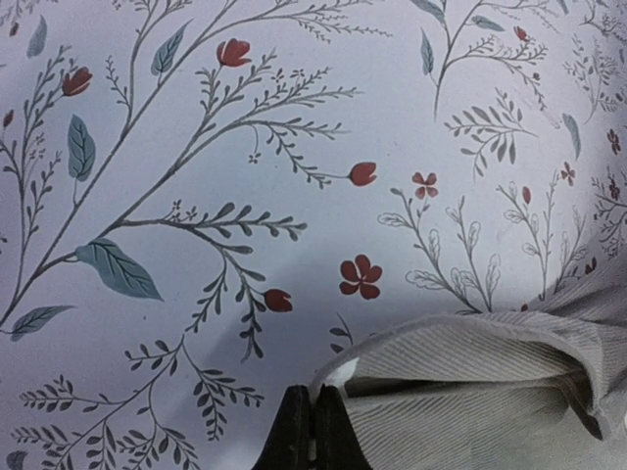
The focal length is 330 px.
Where along the depth axis is the spot at <79, 373>, counting from the camera? -> approximately 103 mm
Need depth of the spot at <549, 168> from the camera. -> approximately 138 mm
Please report the distance between the lens and the spot at <488, 194>. -> approximately 131 mm
Can you measure the spot at <488, 194> to the spot at <190, 18>? -> approximately 155 mm
What's the camera's distance to the spot at <196, 24>? -> approximately 124 mm
Taking depth into account, what's the distance between the spot at <291, 91> and the spot at <79, 373>? -> approximately 143 mm
